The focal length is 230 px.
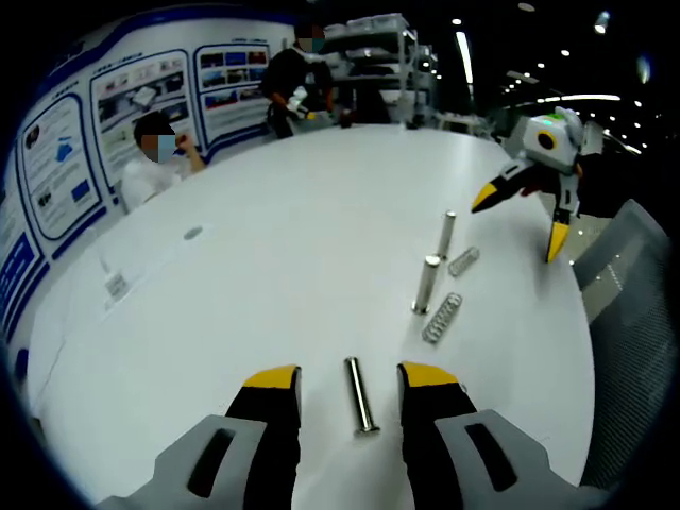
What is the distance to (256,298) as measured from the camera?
0.708 feet

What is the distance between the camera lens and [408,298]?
0.205 m

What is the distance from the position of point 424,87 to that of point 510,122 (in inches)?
111.62

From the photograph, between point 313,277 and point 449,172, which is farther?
point 449,172

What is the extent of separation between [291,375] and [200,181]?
31.39 inches

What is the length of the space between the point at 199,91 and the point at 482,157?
2221 mm

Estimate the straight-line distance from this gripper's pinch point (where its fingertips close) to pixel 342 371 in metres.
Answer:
0.046

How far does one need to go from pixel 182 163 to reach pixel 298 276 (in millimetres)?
1184

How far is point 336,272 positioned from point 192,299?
0.562 ft

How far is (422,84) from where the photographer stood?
2163mm

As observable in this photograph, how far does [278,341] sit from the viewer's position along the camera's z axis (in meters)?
0.176

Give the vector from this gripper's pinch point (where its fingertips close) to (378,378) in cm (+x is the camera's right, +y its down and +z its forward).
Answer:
(2.2, 2.8, 3.2)

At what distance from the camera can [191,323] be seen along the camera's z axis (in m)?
0.189

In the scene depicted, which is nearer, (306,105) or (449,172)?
(449,172)

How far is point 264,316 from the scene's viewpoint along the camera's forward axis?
0.647 feet

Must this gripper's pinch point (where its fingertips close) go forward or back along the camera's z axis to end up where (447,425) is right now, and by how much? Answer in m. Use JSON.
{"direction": "back", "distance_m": 0.060}

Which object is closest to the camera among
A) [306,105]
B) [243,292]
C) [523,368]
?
[523,368]

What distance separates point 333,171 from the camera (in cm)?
51.5

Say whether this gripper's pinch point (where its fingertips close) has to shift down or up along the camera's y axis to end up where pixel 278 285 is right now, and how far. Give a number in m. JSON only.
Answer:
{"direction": "up", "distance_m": 0.032}

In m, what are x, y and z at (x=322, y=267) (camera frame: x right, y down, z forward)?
(-0.024, 0.008, 0.246)

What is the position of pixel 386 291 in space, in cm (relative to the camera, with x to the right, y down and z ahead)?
(4.0, 3.0, 21.3)

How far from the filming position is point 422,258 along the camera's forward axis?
24.7 centimetres

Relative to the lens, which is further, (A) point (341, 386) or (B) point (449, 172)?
(B) point (449, 172)

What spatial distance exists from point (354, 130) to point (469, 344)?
1343 millimetres

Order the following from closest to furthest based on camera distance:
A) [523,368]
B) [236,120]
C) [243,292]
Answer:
1. [523,368]
2. [243,292]
3. [236,120]

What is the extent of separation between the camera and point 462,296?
0.199 m

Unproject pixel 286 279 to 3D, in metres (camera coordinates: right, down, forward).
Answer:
(-0.062, 0.021, 0.235)
